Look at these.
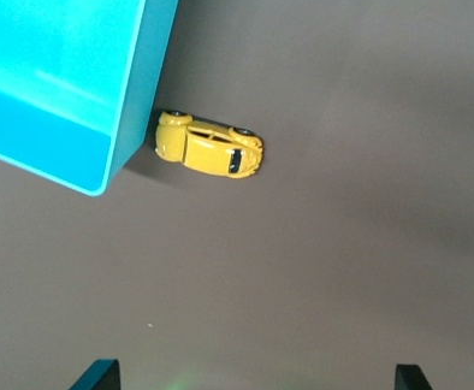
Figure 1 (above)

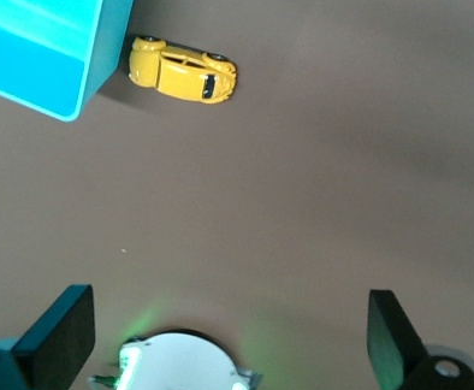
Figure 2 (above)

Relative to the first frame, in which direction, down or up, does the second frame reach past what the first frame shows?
down
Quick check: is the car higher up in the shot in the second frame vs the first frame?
yes
